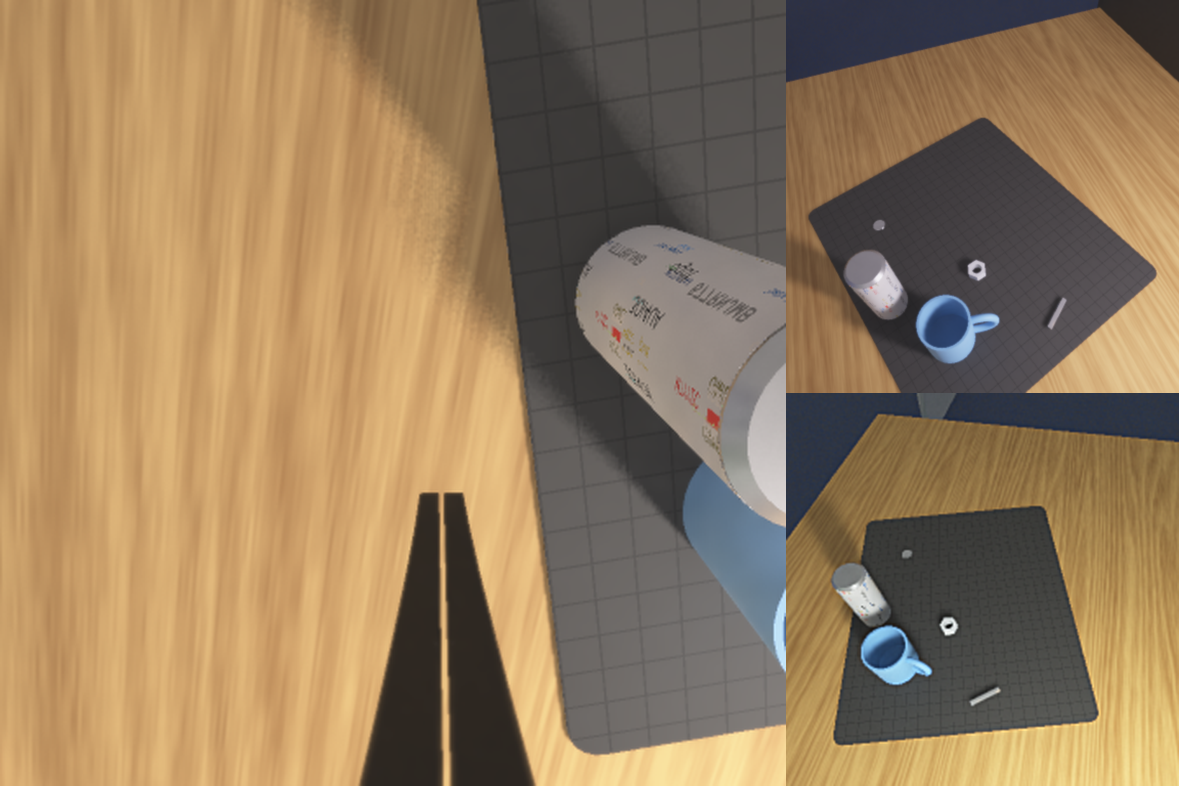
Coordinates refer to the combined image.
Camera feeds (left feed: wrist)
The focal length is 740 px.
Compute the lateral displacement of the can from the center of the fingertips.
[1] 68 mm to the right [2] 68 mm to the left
[1] 68 mm to the right
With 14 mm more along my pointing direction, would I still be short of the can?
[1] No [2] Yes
[2] Yes
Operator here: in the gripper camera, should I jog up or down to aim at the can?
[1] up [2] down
[1] up
